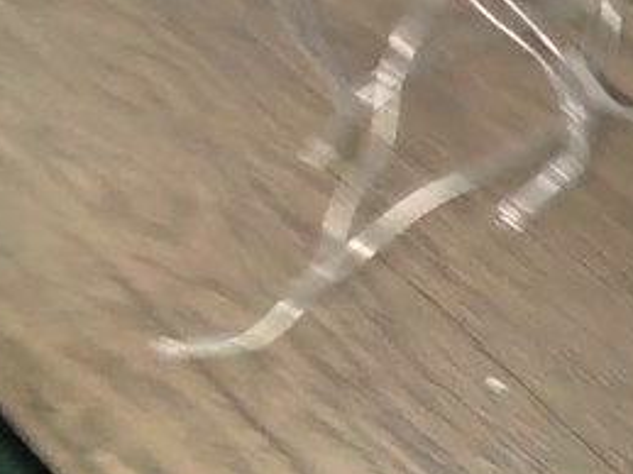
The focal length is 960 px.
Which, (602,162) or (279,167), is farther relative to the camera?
(279,167)

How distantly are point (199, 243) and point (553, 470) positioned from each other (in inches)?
4.49

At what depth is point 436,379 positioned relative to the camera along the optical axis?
0.762ft

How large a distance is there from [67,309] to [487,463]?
0.412 ft

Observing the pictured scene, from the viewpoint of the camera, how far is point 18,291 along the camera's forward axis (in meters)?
0.283

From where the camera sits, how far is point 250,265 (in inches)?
10.26

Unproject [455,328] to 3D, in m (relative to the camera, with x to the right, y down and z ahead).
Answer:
(0.035, 0.023, 0.235)

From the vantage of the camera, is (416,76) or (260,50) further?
(260,50)

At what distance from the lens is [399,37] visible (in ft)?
0.877

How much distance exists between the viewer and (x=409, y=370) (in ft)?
0.773

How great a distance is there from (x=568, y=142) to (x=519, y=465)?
83 mm

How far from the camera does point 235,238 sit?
0.265 metres

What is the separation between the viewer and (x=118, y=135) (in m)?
0.289

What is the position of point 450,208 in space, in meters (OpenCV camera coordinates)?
(0.035, -0.007, 0.246)

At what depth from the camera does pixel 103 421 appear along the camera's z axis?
10.26 inches

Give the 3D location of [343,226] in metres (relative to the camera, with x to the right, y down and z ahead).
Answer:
(0.008, -0.003, 0.255)

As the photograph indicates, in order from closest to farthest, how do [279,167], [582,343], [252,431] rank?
[582,343]
[252,431]
[279,167]

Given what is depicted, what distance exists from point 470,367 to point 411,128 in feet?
0.222

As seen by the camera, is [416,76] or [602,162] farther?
[416,76]

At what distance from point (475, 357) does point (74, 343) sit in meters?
0.111

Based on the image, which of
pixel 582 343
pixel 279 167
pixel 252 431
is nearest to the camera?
pixel 582 343

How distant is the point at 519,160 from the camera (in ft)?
0.798

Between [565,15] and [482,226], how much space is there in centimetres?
6.3
